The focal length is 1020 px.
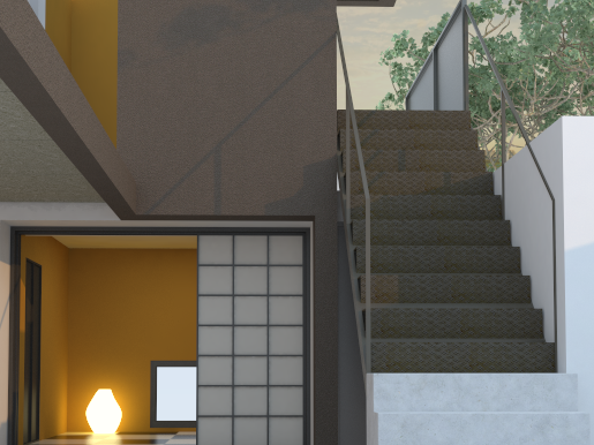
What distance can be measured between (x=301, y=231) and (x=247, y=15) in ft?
6.02

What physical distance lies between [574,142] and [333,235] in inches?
97.9

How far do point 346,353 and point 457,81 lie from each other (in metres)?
2.68

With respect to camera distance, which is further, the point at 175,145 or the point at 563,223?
the point at 175,145

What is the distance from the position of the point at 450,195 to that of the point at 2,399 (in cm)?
399

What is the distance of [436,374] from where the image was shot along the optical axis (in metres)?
5.68

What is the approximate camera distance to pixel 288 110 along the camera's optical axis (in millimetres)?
8225

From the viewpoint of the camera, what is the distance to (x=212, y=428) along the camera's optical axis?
28.2ft

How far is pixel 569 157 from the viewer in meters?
6.07

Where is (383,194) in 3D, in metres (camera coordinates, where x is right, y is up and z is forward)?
(0.65, 0.21, 7.68)

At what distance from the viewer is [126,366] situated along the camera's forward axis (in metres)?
11.3

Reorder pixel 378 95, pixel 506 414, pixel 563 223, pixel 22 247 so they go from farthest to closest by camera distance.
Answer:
pixel 378 95 → pixel 22 247 → pixel 563 223 → pixel 506 414

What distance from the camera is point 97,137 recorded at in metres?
6.05

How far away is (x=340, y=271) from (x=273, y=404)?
1.29m

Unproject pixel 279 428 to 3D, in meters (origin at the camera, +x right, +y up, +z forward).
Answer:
(-0.15, -1.76, 8.62)

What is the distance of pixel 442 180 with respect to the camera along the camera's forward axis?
7.72 meters

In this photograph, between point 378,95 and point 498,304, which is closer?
point 498,304

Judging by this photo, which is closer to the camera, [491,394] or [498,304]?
[491,394]

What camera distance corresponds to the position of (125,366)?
1129cm

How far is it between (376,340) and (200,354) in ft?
9.14

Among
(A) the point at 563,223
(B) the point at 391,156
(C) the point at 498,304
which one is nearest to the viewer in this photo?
(A) the point at 563,223

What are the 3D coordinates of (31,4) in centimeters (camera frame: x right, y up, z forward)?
(-303, 248, 1185)

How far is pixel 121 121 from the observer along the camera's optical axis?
26.7 ft
